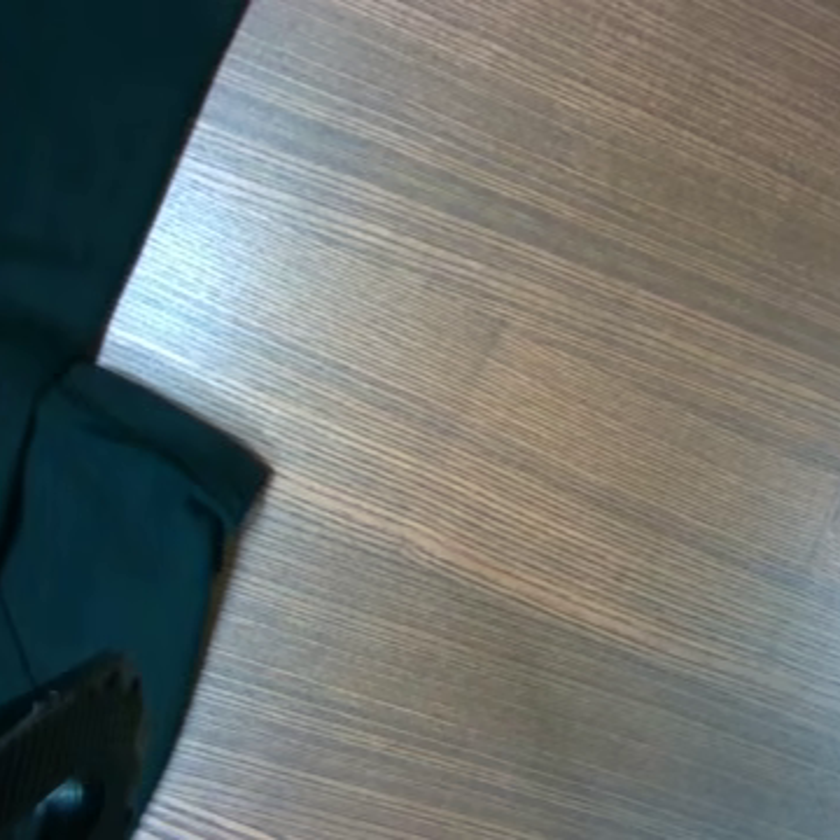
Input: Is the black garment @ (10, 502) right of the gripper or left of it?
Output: Left
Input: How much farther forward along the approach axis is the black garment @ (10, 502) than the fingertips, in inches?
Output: 6 in
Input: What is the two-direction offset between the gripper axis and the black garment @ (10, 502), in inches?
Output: Left 7 in, down 3 in
